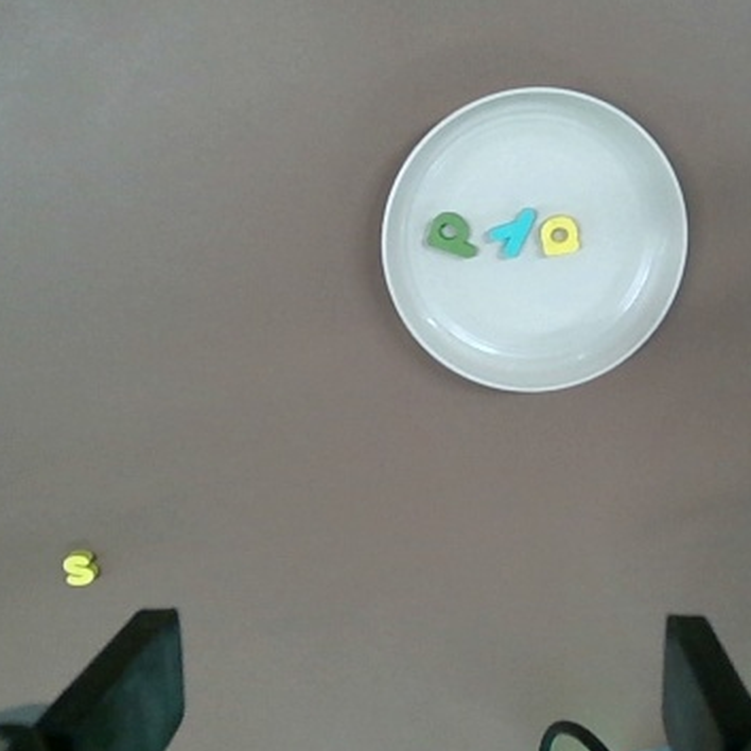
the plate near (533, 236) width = 19.6 centimeters
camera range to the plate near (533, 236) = 54.7 centimeters
